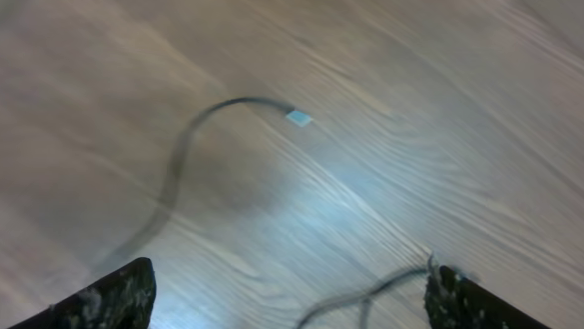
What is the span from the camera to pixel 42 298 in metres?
0.402

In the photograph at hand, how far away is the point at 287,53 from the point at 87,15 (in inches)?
10.26

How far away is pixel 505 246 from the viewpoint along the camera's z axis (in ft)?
1.495

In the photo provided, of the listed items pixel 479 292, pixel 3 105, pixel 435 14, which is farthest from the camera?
pixel 435 14

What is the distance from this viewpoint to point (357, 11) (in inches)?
17.64

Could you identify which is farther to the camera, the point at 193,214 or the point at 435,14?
the point at 435,14

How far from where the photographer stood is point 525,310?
45.5cm

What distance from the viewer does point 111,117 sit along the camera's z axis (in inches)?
16.30

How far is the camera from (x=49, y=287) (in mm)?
403

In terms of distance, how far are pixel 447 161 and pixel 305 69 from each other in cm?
23.6

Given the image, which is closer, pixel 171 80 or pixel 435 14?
pixel 171 80

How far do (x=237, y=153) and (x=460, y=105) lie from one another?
0.321 m

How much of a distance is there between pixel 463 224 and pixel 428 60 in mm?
236

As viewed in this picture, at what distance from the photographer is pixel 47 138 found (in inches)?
16.00

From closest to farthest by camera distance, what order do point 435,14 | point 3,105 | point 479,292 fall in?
point 479,292 → point 3,105 → point 435,14

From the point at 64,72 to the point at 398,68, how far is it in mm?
440

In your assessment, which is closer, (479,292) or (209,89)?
(479,292)

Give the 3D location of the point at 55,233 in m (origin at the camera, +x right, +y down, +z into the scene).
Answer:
(-0.295, 0.086, 0.405)

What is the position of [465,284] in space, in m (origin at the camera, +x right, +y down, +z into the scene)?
(0.042, 0.029, 0.077)

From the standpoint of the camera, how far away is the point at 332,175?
0.437m

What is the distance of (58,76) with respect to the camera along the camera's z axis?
41.0cm

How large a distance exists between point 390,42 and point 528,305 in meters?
0.423

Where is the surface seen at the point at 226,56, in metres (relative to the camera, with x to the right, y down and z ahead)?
(-0.087, -0.143, 0.429)
